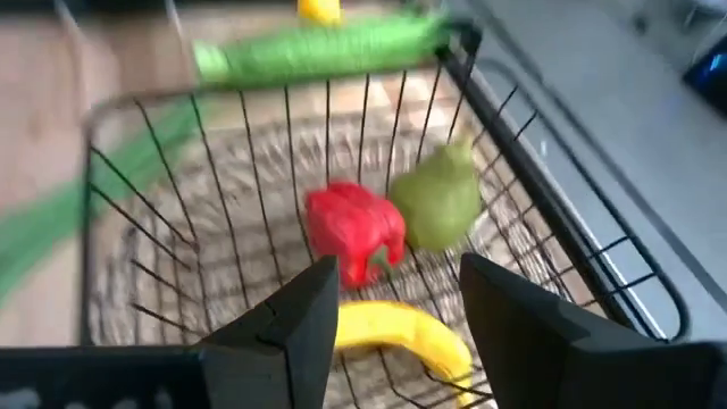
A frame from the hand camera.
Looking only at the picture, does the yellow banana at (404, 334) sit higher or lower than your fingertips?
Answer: lower
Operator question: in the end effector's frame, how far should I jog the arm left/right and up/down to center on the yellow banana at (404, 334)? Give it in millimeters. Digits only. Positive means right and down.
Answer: 9, 92
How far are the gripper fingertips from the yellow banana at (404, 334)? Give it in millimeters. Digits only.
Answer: 121
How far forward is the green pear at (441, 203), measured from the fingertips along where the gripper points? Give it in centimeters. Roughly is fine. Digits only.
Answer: 17
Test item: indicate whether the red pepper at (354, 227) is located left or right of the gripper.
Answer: left
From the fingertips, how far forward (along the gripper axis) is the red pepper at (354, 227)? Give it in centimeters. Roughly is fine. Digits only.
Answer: 14
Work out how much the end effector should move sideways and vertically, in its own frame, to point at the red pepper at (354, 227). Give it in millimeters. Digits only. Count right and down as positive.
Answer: -22, 52
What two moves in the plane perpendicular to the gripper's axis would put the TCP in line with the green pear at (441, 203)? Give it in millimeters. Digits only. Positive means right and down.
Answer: 43, 43
